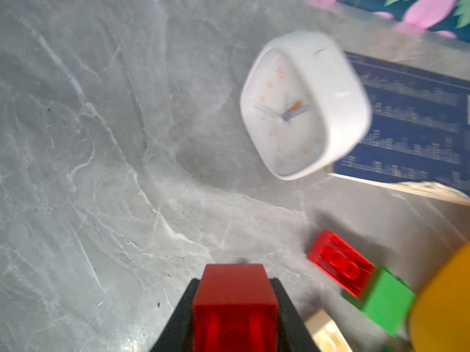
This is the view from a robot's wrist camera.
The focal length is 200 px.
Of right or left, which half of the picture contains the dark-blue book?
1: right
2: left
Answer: 1
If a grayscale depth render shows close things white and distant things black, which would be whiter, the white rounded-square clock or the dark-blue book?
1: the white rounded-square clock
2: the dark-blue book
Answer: 1
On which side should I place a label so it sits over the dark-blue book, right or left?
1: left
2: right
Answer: 2
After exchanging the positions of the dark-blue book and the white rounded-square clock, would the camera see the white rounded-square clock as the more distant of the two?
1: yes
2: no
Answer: 1
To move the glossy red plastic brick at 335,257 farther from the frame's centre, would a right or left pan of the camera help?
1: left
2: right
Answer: 1
